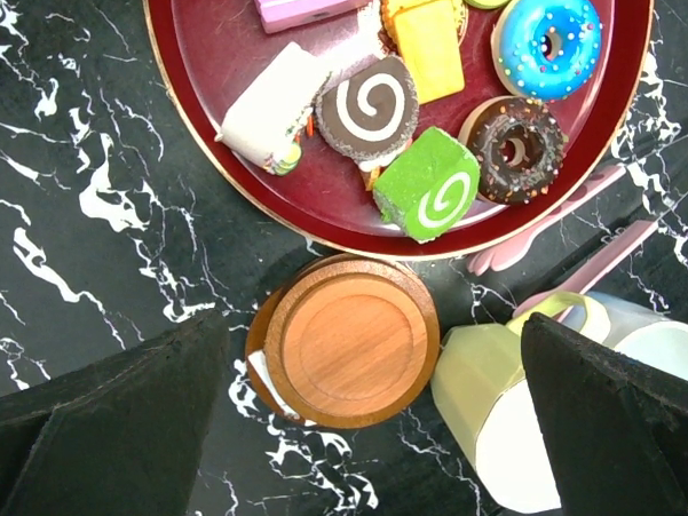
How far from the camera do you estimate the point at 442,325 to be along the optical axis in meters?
0.35

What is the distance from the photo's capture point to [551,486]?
10.11 inches

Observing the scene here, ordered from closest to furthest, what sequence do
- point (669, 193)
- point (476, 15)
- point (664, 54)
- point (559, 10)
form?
point (559, 10) → point (476, 15) → point (664, 54) → point (669, 193)

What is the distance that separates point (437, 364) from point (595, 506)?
0.729 ft

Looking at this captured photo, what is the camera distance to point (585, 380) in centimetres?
9.9

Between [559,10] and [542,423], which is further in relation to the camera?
[559,10]

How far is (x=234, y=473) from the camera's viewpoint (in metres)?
0.35

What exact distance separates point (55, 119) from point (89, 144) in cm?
2.1

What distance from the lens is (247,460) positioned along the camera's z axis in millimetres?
350

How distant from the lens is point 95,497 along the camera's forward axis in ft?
0.28

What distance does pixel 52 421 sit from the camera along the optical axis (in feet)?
0.24

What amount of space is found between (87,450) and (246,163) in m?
0.24

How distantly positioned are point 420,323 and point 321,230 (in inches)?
3.27

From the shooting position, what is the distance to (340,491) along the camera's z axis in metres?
0.37

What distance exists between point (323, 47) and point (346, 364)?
7.52 inches

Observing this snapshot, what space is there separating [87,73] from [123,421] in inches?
10.09

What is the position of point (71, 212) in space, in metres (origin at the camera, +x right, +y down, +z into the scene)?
(-0.159, -0.027, 0.300)

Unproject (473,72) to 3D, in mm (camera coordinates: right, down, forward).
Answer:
(84, -119, 313)

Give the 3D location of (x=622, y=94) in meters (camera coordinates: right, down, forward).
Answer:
(0.183, -0.108, 0.312)

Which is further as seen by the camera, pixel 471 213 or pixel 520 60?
pixel 471 213

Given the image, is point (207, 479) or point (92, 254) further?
point (207, 479)

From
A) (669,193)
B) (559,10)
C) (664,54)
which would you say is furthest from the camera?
(669,193)

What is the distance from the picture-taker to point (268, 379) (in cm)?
32.5
